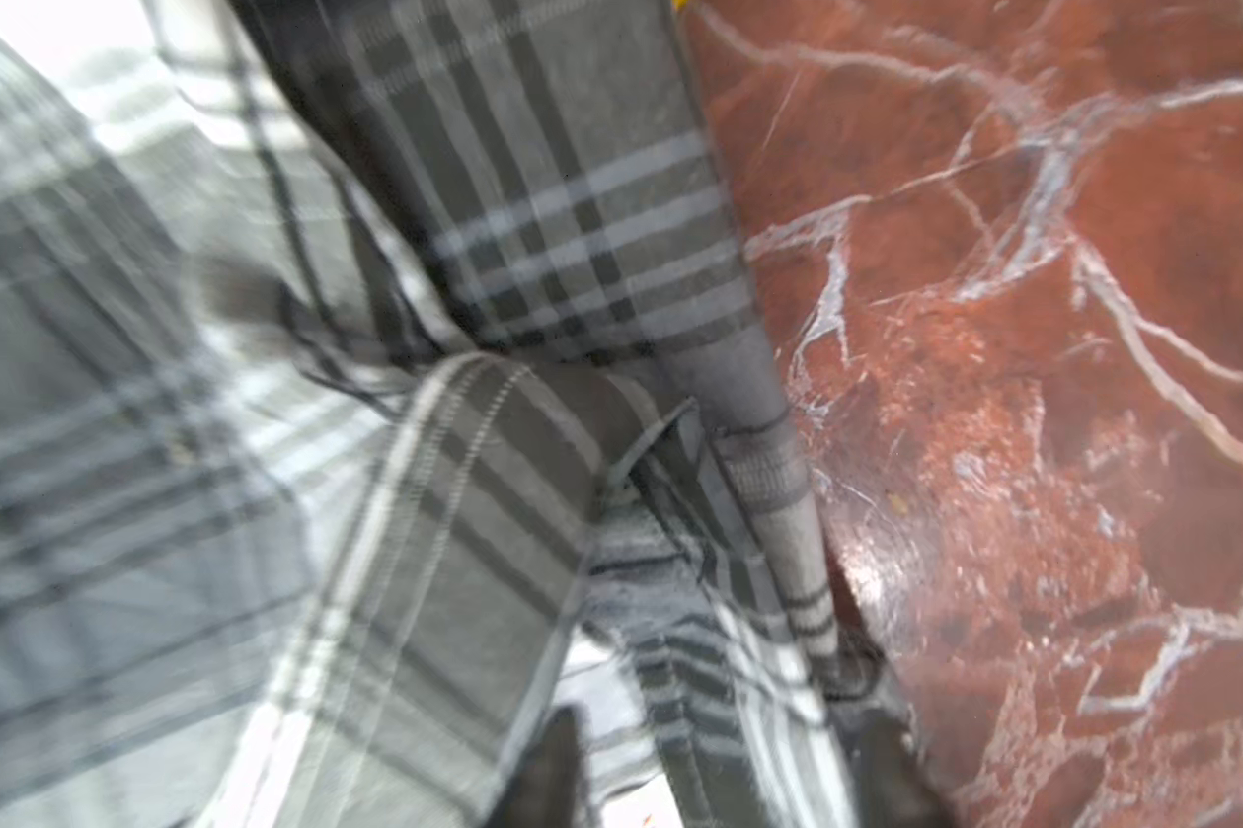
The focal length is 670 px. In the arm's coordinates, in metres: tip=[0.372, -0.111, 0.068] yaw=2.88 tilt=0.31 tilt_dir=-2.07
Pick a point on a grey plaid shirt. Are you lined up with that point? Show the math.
Grey plaid shirt: pixel (93, 377)
Going straight down, the gripper lands at: (708, 600)
Gap right in the picture ≈ -0.114 m
Gap up in the picture ≈ 0.041 m
Picture right, in the arm's axes = (cos(yaw), sin(yaw)) = (cos(2.88), sin(2.88)) = (-0.966, 0.259)
Picture up, in the arm's axes = (-sin(yaw), cos(yaw)) = (-0.259, -0.966)
Move = gap right × picture right + gap up × picture up = -0.114 × (-0.966, 0.259) + 0.041 × (-0.259, -0.966) = (0.100, -0.069) m
Target = tip + move = (0.372, -0.111) + (0.100, -0.069) = (0.472, -0.180) m
Length of the move = √(0.100² + (-0.069)²) = 0.121 m
Lined up (within 0.02 m)? 0.121 ≥ 0.02, so no
